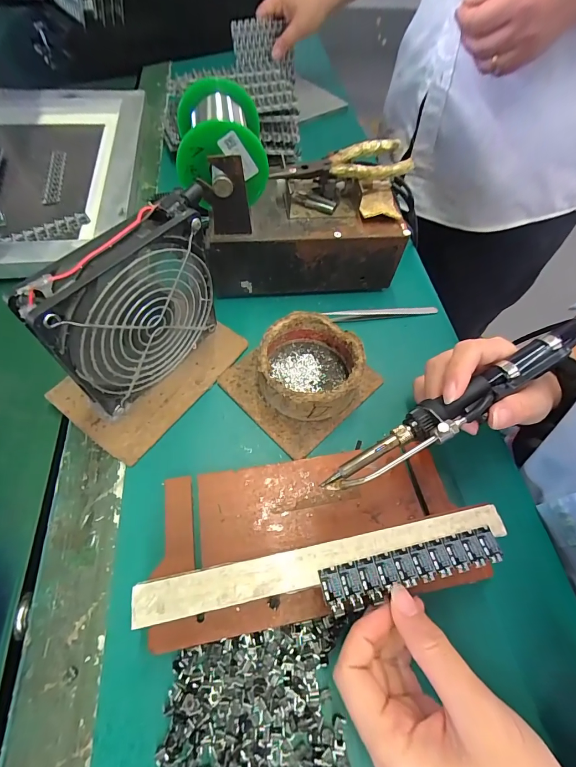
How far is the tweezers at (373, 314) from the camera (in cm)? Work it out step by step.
Edge pixels: (327, 317), (437, 309)
Physical size across the line of sight ≈ 11.0 cm
Size in the image = √((437 - 327)² + (317 - 309)²) = 110 px
Focal length ≈ 350 px
Distance from the camera = focal length · physical size / size in the image = 350 · 11.0 / 110 = 35.0 cm
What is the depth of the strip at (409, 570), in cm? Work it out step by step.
Edge pixels: (323, 595), (500, 548)
Physical size across the line of sight ≈ 10.5 cm
Size in the image = √((500 - 323)² + (595 - 548)²) = 183 px
Distance from the camera = focal length · physical size / size in the image = 350 · 10.5 / 183 = 20.1 cm
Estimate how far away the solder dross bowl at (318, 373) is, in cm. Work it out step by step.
Edge pixels: (311, 312), (311, 421)
Physical size across the line of sight ≈ 9.0 cm
Size in the image = 421 - 312 = 109 px
Distance from the camera = focal length · physical size / size in the image = 350 · 9.0 / 109 = 28.9 cm
